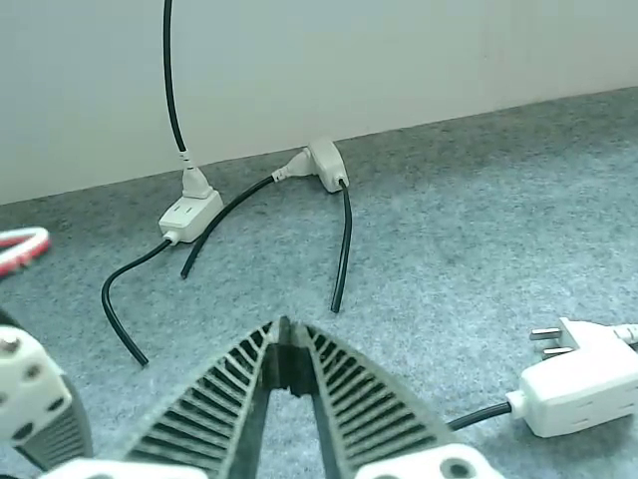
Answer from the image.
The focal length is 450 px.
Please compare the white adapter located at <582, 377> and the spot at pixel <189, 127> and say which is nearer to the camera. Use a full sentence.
Comparing how far the white adapter located at <582, 377> and the spot at pixel <189, 127> are from the camera, the nearer is the white adapter located at <582, 377>.
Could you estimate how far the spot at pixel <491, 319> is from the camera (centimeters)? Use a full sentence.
Measured from the camera, the spot at pixel <491, 319> is 24.8 cm away.
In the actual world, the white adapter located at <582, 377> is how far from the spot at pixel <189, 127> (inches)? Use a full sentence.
The vector from the white adapter located at <582, 377> to the spot at pixel <189, 127> has a length of 14.6 in.
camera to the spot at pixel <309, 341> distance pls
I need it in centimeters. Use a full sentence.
Seen from the camera, the spot at pixel <309, 341> lies at a depth of 11.5 cm.
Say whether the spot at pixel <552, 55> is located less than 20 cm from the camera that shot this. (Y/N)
N
